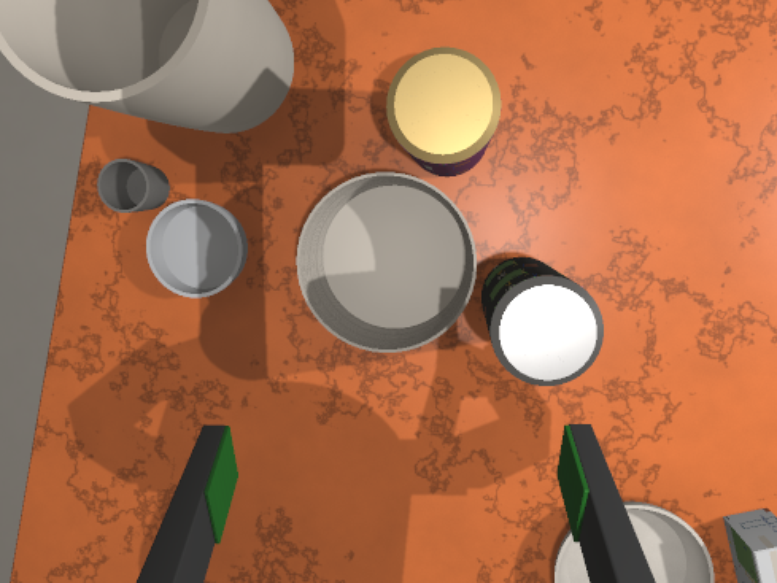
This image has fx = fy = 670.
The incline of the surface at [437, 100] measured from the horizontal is 0 degrees.
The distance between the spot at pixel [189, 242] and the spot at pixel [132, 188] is 53 mm.
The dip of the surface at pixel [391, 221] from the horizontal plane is 0 degrees.
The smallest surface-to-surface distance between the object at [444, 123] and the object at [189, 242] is 122 mm.
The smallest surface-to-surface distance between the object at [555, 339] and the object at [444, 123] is 63 mm.
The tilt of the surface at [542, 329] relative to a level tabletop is 0 degrees.
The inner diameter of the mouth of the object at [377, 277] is 103 mm.
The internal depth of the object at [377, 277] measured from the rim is 50 mm.
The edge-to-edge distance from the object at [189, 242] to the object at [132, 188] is 7 mm.
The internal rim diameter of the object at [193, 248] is 60 mm.
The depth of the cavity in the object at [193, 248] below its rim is 15 mm.
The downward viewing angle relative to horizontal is 81 degrees.
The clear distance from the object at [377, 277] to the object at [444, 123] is 7 mm.
